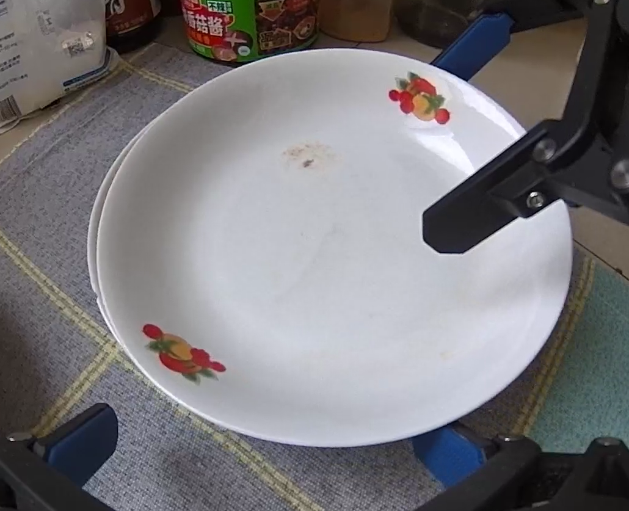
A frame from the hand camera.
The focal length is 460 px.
> Is the point at [203, 162] or the point at [230, 25] the nearer one? Answer in JSON.
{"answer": "point at [203, 162]"}
> Give an estimate of the distance between the point at [366, 481] and the point at [230, 25]. In cm, please. Answer in JSON.
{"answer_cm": 26.1}
> Find the real distance, not the image one, between the point at [217, 344] and the point at [295, 268]. In cm, please. Answer in JSON.
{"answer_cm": 4.6}
> Give me the range from the camera to the point at [39, 226]. In cm, please. Answer in JSON.
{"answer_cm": 20.7}
> depth of the point at [217, 344]
In cm, please. Answer in JSON.
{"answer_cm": 15.2}
> I need to know if the point at [366, 481] is closer than 20 cm to the camera. Answer in JSON.
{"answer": true}
